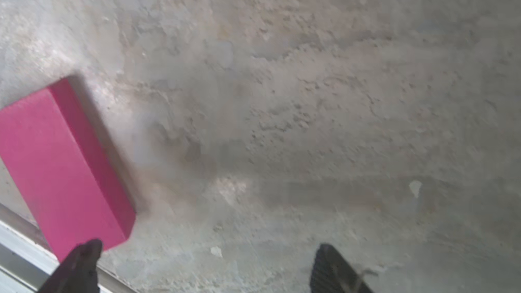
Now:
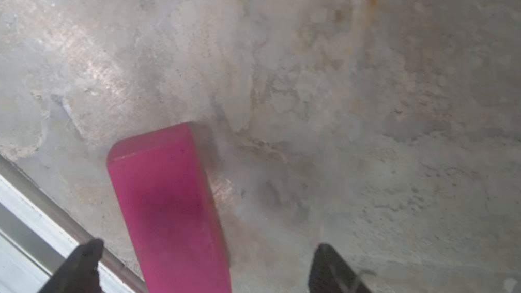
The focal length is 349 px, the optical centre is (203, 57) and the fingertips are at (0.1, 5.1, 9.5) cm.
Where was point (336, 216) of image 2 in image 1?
[227, 146]
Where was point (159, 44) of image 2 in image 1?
[24, 5]
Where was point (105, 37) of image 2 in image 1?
out of view
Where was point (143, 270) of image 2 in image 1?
[39, 222]
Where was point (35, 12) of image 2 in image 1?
out of view
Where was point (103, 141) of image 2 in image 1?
out of view
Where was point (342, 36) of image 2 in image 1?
out of view
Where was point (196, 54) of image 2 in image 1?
[60, 9]
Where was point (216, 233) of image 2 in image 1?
[111, 181]
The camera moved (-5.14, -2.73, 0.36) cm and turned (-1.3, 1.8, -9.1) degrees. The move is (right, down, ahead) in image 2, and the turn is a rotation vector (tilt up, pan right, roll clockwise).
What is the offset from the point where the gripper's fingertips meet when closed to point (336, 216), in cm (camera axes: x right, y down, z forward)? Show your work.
Same point in image 1: (227, 146)
Lens distortion: small
Without the rotation = (227, 146) rotated by (1.3, -1.8, 9.1) degrees = (202, 139)
Parallax in x = 202 − 336 = -134 px
Pixels from centre = 202 − 203 = -1 px
Depth = (focal length × move right − pixels from centre × move ahead) ÷ parallax = (349 × (-5.14) − (-1) × 0.36) ÷ (-134) = (-1793.86 − (-0.36)) ÷ (-134) = -1793.5 ÷ (-134) = 13.4 cm
Right of the camera ≈ 5.1 cm
Down from the camera ≈ 5.7 cm
Offset = (right, down, depth) − fingertips = (5.1, 5.7, 13.4) − (0.1, 5.1, 9.5) = (5.0, 0.6, 3.9) cm
Would the fingertips close on that exact spot? no
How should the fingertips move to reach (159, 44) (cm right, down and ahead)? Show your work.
Same point in image 1: (24, 5)
Lens distortion: small
Without the rotation = (24, 5) rotated by (1.3, -1.8, 9.1) degrees = (21, -33)
Parallax in x = 21 − 159 = -138 px
Pixels from centre = 21 − 203 = -182 px
Depth = (focal length × move right − pixels from centre × move ahead) ÷ parallax = (349 × (-5.14) − (-182) × 0.36) ÷ (-138) = (-1793.86 − (-65.52)) ÷ (-138) = -1728.34 ÷ (-138) = 12.5 cm
Right of the camera = (x − centre x) × depth ÷ focal length = (159 − 203) × 12.5 ÷ 349 = -1.6 cm
Down from the camera = (y − centre y) × depth ÷ focal length = (44 − 57) × 12.5 ÷ 349 = -0.5 cm
Offset = (right, down, depth) − fingertips = (-1.6, -0.5, 12.5) − (0.1, 5.1, 9.5) = (-1.7, -5.6, 3.0) cm
Would the fingertips close on that exact spot? no
